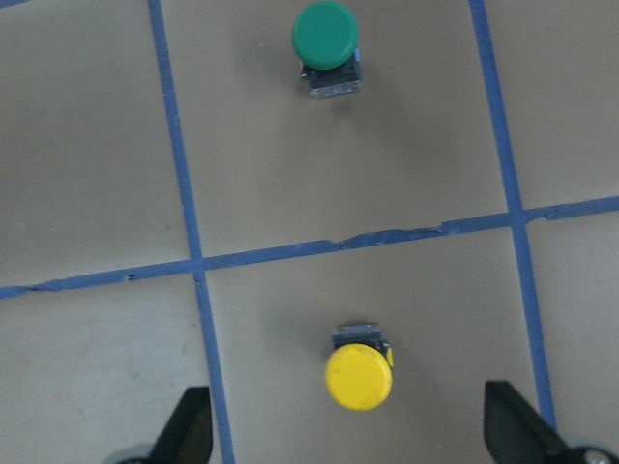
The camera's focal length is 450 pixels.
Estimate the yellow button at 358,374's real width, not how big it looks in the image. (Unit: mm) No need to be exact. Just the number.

37

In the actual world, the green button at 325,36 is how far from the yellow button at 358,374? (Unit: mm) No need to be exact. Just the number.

191

